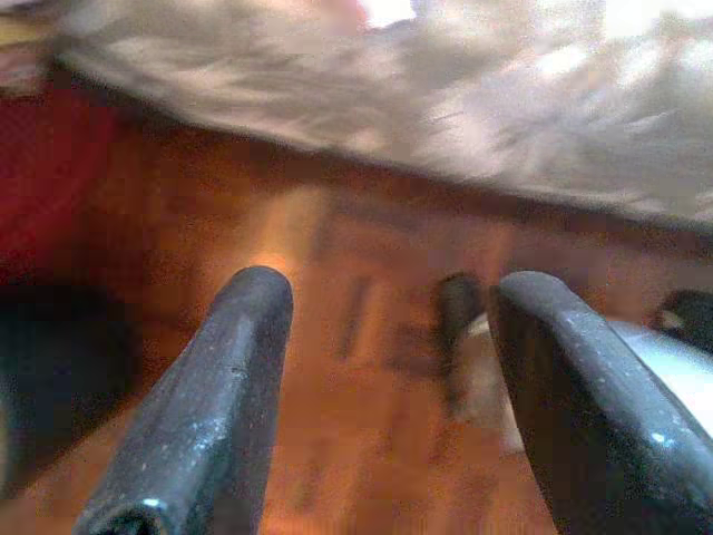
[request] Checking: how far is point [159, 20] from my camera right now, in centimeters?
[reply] From the lens, point [159, 20] is about 27.3 cm away.
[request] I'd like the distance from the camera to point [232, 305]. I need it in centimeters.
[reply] Along the camera's viewing axis, point [232, 305] is 7.9 cm out.
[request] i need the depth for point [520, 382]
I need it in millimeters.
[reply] From the viewpoint of this photo, point [520, 382] is 88 mm away.
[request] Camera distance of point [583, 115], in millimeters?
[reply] Point [583, 115] lies at roughly 271 mm from the camera.
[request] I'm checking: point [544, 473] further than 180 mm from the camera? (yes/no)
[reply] No.
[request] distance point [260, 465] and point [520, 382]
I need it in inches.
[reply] Straight-line distance, point [260, 465] to point [520, 382]: 2.0 in.
